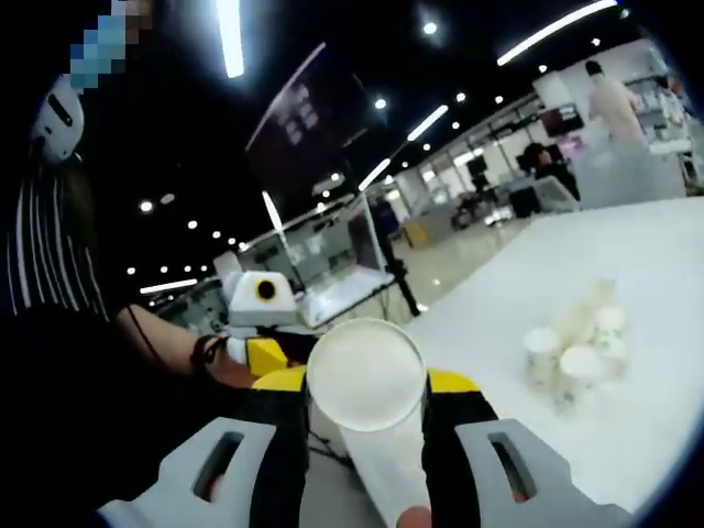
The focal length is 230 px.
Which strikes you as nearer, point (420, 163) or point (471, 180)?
point (471, 180)

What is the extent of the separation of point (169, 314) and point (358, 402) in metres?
6.16

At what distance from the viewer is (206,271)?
4.68m

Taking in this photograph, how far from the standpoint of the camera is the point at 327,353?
99mm

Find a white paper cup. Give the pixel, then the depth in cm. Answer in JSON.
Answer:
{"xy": [366, 374], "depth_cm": 9.0}

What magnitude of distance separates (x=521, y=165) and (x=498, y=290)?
4.69 metres

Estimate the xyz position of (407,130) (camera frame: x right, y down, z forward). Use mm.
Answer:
(915, -2919, 4279)

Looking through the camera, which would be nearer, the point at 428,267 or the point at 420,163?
the point at 428,267

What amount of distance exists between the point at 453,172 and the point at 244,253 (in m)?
5.42

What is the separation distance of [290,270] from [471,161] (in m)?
4.77

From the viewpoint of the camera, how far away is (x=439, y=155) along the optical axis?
4.72 meters

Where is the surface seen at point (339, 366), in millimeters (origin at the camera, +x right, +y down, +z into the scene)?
(-11, 42, 92)

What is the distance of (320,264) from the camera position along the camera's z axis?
18.087 ft

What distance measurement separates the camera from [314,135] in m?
0.61

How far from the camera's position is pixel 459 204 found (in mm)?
4753

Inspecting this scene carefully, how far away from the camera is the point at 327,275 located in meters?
5.52

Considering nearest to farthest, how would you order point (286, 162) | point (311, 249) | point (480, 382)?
point (480, 382), point (286, 162), point (311, 249)

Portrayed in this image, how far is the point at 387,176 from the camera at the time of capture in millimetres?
5125

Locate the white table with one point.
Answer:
[650, 264]
